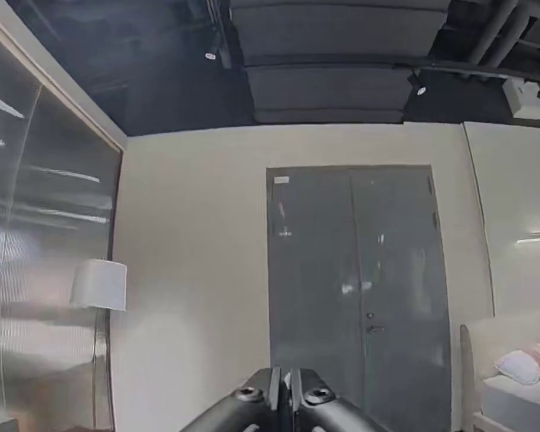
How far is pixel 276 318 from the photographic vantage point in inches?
98.66

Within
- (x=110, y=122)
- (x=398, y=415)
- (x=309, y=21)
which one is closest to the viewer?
(x=309, y=21)

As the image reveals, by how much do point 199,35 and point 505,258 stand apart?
3595 millimetres

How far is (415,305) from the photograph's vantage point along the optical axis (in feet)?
7.99

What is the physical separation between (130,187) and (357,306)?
7.335 ft

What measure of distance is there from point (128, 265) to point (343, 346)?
189.1 cm

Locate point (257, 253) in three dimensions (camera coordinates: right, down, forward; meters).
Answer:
(-0.105, 0.298, 2.662)

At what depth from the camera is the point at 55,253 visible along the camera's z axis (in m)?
2.01

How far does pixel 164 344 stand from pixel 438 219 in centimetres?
249.5

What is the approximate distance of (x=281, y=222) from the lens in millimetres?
2719

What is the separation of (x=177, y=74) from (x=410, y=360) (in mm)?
3478

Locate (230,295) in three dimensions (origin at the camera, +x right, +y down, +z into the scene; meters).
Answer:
(-0.316, 0.622, 2.582)

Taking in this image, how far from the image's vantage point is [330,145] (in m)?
2.88

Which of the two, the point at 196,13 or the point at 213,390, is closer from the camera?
the point at 213,390

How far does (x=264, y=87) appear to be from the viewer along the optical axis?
8.160ft

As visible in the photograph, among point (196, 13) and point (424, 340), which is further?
point (196, 13)

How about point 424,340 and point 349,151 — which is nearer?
point 424,340

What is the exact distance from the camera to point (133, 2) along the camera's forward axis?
7.876ft

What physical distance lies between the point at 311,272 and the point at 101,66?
3.23 m

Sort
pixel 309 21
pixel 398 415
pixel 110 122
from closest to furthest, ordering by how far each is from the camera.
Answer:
pixel 309 21, pixel 398 415, pixel 110 122

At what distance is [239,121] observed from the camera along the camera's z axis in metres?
3.03

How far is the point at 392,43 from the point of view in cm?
196.8

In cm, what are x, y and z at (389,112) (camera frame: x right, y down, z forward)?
(105.1, -93.4, 278.0)
